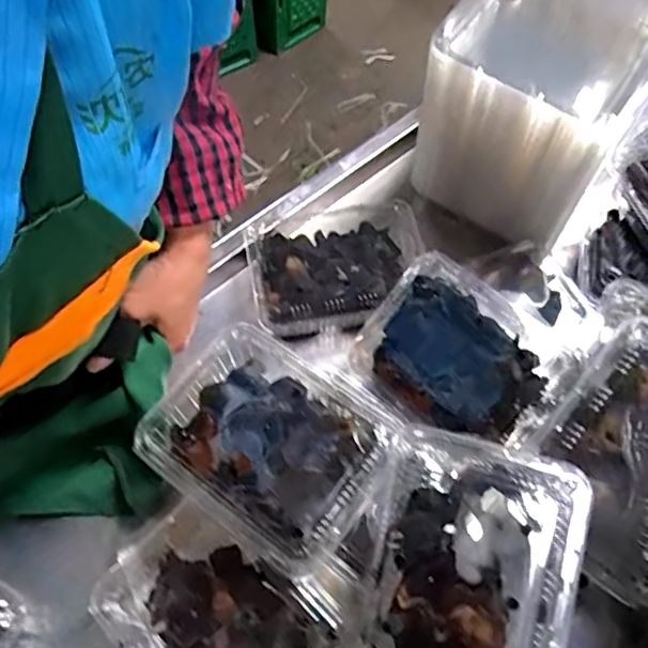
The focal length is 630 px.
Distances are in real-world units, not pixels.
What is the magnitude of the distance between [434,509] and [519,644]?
0.318ft

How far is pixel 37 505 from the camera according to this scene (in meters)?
0.550

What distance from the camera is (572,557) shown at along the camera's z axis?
1.261 feet

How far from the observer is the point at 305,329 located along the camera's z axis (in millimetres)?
617

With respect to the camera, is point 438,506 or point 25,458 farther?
point 25,458

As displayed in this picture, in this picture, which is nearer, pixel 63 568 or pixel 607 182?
pixel 63 568

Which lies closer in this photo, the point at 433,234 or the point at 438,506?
the point at 438,506

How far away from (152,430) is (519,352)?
305mm

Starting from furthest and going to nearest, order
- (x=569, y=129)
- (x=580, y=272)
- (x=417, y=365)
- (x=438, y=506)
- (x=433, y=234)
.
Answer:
1. (x=433, y=234)
2. (x=580, y=272)
3. (x=417, y=365)
4. (x=569, y=129)
5. (x=438, y=506)

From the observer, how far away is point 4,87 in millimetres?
199

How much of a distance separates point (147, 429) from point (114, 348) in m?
0.068

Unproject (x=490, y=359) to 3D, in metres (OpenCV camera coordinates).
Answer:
(0.140, 0.030, 0.533)

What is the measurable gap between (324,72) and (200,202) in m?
1.585

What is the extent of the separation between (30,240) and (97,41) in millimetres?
87

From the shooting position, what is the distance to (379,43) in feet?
6.354

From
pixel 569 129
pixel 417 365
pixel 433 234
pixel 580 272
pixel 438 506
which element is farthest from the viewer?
pixel 433 234

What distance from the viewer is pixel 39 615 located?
1.729 ft

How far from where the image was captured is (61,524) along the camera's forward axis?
0.553 m

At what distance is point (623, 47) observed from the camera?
556mm

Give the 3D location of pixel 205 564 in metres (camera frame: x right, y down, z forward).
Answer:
(-0.096, 0.196, 0.517)

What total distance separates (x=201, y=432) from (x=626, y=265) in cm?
45.0

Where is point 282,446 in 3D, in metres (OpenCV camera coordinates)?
(-0.031, 0.092, 0.477)

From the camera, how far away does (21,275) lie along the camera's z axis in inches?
11.06
